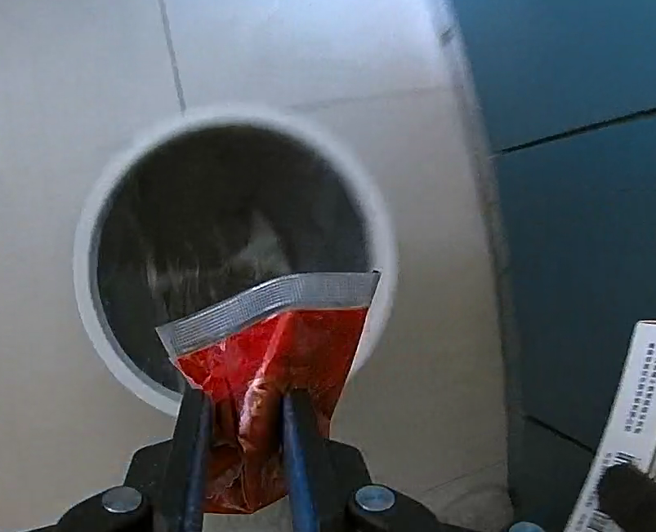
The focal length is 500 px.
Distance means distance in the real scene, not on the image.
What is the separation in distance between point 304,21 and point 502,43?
25.8 cm

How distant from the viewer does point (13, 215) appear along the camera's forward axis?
516mm

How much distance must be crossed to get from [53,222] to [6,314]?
134mm

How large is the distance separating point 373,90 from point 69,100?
0.388m

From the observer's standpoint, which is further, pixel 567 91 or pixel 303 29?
pixel 303 29

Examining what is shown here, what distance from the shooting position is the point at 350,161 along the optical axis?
365mm

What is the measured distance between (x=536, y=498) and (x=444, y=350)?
249 mm

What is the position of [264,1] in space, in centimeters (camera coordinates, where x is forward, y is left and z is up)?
(57.5, 7.1, 34.4)

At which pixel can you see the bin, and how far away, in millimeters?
(109, 339), 327 millimeters

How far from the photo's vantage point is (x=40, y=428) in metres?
0.537

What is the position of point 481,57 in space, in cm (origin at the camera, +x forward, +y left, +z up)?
(51.9, -18.5, 23.6)

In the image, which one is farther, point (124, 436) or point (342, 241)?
point (124, 436)

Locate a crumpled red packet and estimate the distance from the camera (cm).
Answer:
(273,364), 11.8 cm

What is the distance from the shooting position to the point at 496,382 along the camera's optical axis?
687mm

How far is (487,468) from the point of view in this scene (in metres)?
0.698

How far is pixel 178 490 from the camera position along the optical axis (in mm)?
78

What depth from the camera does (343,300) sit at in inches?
5.11

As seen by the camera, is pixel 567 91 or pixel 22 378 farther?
pixel 22 378

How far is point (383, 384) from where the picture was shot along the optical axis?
64.4 cm
